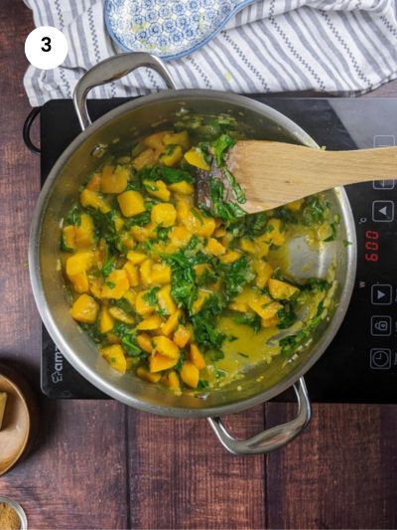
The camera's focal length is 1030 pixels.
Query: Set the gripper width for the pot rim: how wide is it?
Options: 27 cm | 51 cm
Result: 27 cm
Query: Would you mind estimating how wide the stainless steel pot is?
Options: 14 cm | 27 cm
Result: 27 cm
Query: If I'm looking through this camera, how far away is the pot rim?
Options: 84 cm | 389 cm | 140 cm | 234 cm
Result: 84 cm
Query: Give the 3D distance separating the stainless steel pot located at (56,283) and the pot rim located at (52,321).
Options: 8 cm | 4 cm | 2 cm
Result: 4 cm
